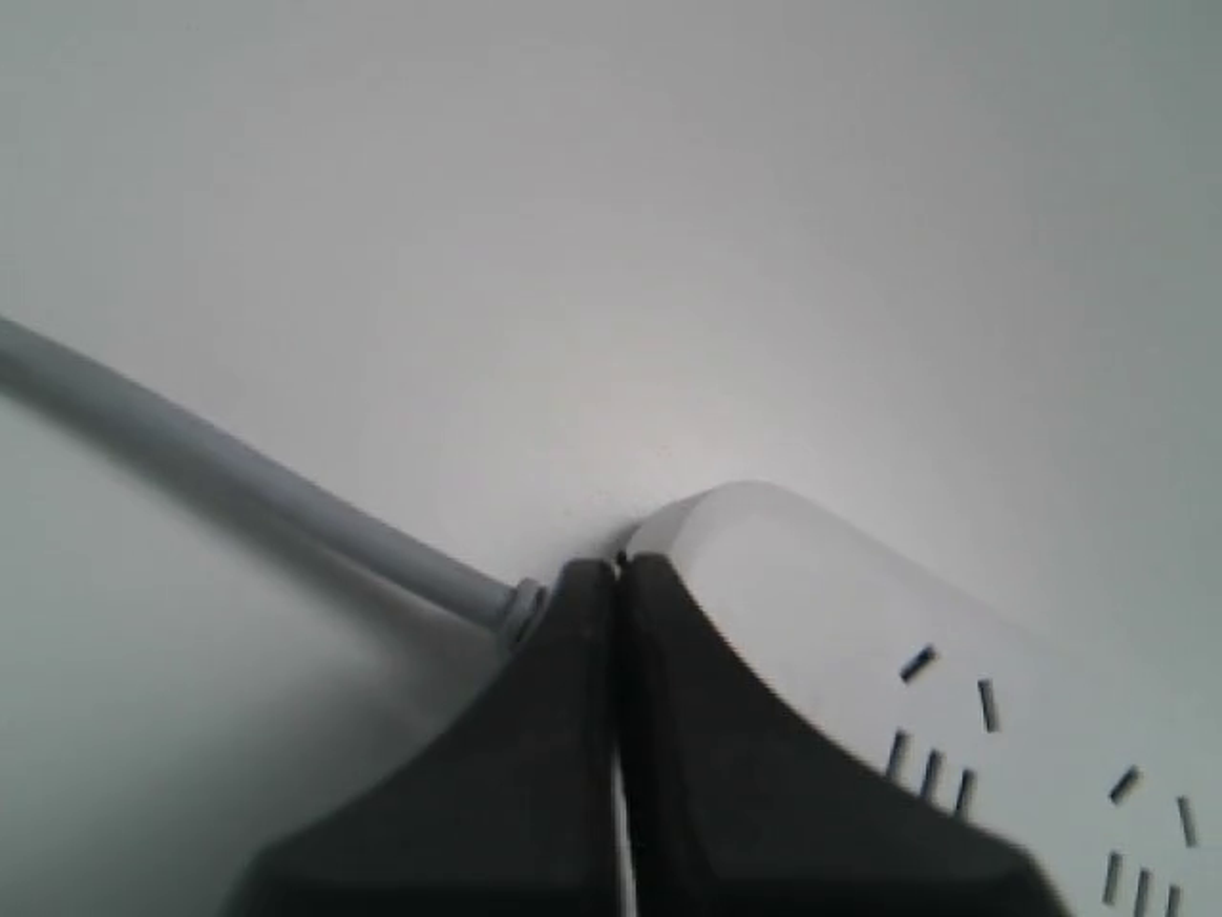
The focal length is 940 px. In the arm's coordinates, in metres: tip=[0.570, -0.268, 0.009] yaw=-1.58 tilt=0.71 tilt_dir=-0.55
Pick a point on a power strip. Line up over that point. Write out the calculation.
Power strip: at (1058, 753)
Where the gripper would land: (522, 661)
Error right in the image ~ 0.076 m
Error up in the image ~ -0.013 m
Image right, in the arm's axes = (cos(yaw), sin(yaw)) = (cos(-1.58), sin(-1.58)) = (-0.009, -1.000)
Image up, in the arm's axes = (-sin(yaw), cos(yaw)) = (1.000, -0.009)
Move = error right * image right + error up * image up = 0.076 * (-0.009, -1.000) + (-0.013) * (1.000, -0.009) = (-0.014, -0.076) m
Target = tip + move = (0.570, -0.268) + (-0.014, -0.076) = (0.556, -0.344) m
Length of the move = sqrt((-0.014)**2 + (-0.076)**2) = 0.077 m
Lined up before moving (within 0.02 m)? 0.077 >= 0.02, so no
